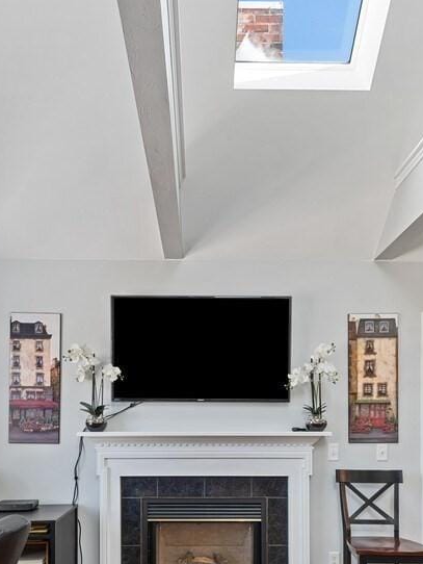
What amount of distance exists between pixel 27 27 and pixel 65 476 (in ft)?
9.21

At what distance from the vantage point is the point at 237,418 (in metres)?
4.83

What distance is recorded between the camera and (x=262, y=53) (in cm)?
372

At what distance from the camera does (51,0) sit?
10.5ft

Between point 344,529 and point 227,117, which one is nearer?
point 227,117

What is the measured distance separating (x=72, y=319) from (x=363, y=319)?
1942 millimetres

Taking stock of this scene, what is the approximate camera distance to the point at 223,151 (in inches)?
160

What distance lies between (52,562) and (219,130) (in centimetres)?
257

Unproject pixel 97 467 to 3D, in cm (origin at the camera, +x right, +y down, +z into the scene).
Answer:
(-73, 119, 467)

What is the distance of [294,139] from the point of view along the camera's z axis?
4.01 metres

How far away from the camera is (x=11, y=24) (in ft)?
10.9

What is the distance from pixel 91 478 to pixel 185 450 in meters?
0.65

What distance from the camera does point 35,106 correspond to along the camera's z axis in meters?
3.76

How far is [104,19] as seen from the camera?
10.7 feet

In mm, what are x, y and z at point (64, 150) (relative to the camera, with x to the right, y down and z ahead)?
(-812, -727, 4062)

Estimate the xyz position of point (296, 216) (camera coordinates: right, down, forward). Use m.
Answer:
(0.54, -0.41, 4.63)

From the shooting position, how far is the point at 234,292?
4.92 metres

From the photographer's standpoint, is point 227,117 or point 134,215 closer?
point 227,117

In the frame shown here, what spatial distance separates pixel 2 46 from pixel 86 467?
267 centimetres

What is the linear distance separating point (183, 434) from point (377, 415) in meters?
1.31
